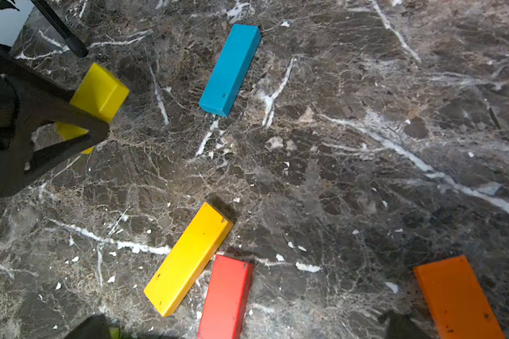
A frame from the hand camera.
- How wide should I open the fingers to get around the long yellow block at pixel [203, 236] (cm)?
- 3.2 cm or so.
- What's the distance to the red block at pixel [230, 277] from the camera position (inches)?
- I'd say 8.5 in.
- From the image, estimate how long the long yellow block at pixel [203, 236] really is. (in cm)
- Estimated 9.0 cm.
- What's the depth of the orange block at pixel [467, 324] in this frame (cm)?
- 16.1 cm from the camera.
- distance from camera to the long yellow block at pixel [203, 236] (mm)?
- 232 mm.
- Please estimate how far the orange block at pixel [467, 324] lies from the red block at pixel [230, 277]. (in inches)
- Roughly 6.0 in in a straight line.
